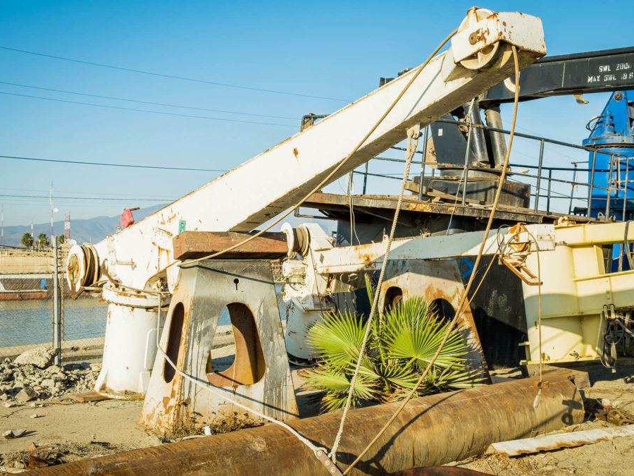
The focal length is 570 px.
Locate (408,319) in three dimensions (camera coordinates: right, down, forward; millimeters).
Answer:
(970, 854, 5991)

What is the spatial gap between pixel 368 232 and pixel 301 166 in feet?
18.7

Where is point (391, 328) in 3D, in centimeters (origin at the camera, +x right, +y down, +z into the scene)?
(80, 97, 608)

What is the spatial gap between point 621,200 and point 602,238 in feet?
29.8

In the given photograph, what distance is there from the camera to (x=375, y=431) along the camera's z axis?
164 inches

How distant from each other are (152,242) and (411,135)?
3177mm

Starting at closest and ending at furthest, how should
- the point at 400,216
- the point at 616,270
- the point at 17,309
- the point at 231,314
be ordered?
1. the point at 231,314
2. the point at 400,216
3. the point at 616,270
4. the point at 17,309

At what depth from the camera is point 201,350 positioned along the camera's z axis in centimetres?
531

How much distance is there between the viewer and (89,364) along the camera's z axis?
9557 millimetres

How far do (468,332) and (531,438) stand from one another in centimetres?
212

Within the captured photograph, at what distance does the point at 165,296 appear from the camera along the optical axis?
23.6ft

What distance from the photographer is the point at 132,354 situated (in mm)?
7314

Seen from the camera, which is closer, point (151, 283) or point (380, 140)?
point (380, 140)

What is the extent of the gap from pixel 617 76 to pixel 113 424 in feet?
28.8

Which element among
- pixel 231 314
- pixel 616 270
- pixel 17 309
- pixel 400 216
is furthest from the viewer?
pixel 17 309

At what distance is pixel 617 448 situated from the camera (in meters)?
4.79

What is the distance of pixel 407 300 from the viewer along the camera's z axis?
6.46 metres

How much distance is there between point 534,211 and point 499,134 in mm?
2103

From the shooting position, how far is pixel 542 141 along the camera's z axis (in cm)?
1016

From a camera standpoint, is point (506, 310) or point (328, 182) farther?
point (506, 310)

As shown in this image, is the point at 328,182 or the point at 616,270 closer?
the point at 328,182

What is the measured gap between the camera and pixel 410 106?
417cm

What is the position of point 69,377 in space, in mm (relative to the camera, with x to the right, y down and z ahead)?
(-3410, 1924, 8016)
